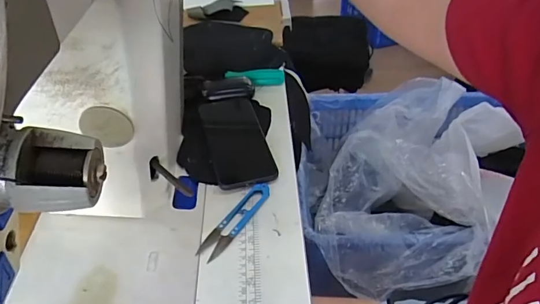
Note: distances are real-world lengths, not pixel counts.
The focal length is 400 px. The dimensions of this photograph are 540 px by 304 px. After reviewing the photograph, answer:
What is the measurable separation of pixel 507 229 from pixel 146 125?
322mm

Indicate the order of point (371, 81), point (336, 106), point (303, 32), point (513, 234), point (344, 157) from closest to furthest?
point (513, 234), point (344, 157), point (336, 106), point (303, 32), point (371, 81)

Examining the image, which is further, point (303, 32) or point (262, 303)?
point (303, 32)

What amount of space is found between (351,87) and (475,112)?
2.407 ft

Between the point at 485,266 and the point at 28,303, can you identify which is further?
the point at 28,303

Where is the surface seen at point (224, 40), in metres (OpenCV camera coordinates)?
(-0.088, -0.216, 0.780)

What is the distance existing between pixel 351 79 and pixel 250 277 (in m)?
1.16

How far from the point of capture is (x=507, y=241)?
1.019 ft

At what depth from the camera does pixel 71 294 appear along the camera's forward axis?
1.284ft

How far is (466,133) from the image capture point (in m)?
0.76

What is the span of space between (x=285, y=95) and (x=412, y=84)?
0.36 m

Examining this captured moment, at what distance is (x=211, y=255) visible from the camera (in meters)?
0.44

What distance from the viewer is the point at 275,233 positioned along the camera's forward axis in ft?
1.51

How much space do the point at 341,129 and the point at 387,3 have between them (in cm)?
62.2

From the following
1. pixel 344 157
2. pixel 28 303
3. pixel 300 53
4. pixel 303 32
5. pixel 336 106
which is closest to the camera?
pixel 28 303

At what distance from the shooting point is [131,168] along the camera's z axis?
0.41 meters

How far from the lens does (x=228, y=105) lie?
618mm

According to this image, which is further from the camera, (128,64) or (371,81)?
(371,81)

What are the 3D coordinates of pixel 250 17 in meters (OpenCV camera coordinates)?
(-0.041, -0.284, 0.847)

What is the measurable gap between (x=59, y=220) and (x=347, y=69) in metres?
1.18

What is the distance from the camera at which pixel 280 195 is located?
0.50 meters

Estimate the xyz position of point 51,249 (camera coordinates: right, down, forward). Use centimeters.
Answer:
(-22.5, 10.1, 41.4)

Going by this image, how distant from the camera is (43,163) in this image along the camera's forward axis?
10.2 cm
